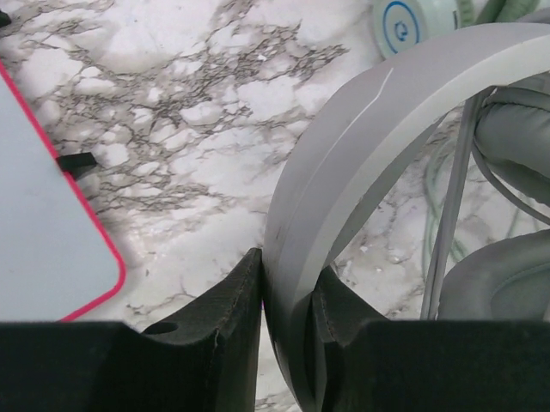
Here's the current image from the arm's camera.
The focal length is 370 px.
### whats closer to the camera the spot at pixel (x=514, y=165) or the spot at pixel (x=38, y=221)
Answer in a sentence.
The spot at pixel (x=514, y=165) is nearer the lens.

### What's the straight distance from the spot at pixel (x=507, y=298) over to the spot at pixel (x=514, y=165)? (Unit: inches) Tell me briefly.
approx 2.3 inches

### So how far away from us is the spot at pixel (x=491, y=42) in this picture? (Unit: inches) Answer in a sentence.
I'd estimate 3.7 inches.

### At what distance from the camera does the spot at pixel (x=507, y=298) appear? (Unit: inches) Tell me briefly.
About 6.1 inches.

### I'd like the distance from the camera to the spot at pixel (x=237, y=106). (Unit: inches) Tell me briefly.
Estimated at 14.9 inches.

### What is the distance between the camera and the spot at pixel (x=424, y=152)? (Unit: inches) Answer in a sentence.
It's about 15.5 inches away.

